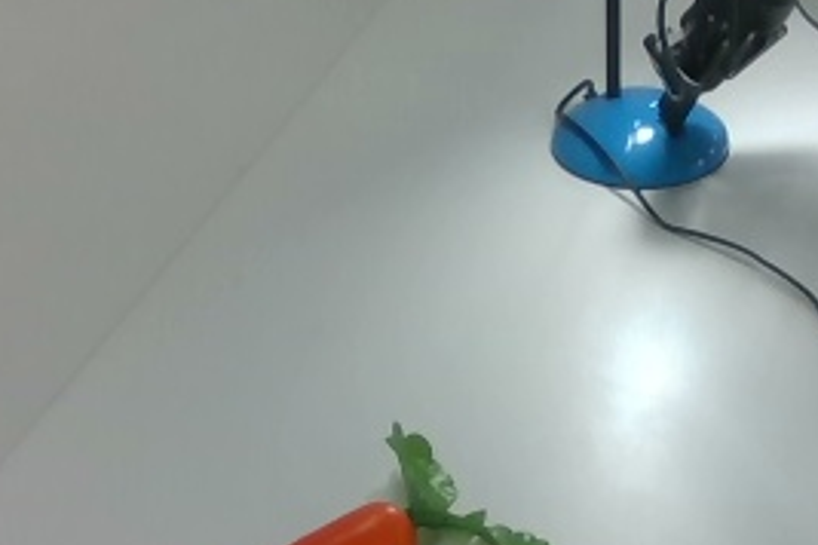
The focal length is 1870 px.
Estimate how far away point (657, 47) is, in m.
1.34
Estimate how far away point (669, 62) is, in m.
1.34
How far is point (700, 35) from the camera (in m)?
1.33
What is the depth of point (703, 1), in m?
1.32
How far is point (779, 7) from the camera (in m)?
1.30
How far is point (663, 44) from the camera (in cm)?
133.8
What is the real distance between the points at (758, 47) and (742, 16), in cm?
9.6
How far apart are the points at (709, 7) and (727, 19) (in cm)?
1.6
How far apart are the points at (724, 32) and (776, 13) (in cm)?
5.0
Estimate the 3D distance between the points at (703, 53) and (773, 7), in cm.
7.6
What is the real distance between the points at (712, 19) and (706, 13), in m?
0.007
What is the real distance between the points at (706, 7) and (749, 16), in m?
0.03
